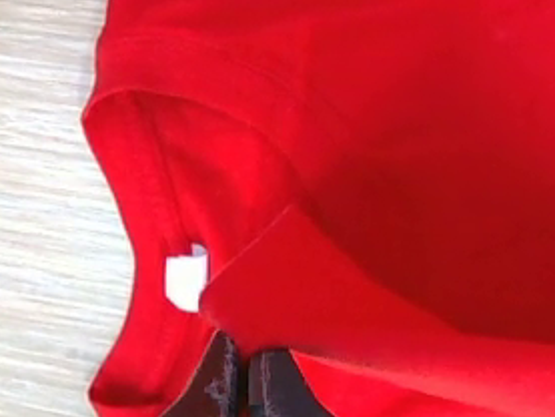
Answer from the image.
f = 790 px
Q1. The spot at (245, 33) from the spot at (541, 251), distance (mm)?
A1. ~139 millimeters.

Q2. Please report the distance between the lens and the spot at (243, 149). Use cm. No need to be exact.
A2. ~31 centimeters.

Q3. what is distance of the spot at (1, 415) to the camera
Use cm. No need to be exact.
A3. ~38 centimeters.

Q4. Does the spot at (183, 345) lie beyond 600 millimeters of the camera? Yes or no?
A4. No.

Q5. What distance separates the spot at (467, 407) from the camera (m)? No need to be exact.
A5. ~0.32 meters.

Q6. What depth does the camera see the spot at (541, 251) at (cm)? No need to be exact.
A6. ~30 centimeters.

